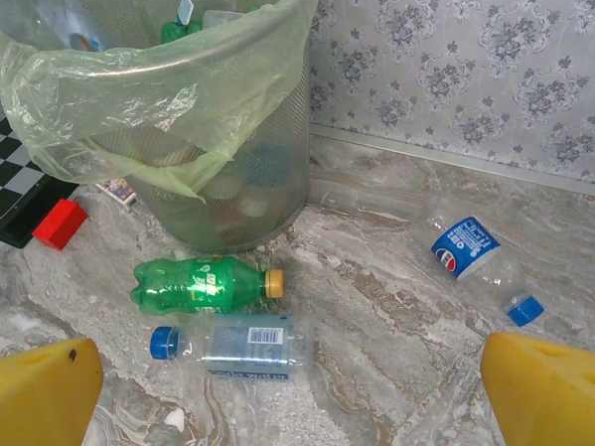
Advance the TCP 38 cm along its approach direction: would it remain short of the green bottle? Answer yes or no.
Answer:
no
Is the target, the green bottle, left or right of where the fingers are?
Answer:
Hmm, left.
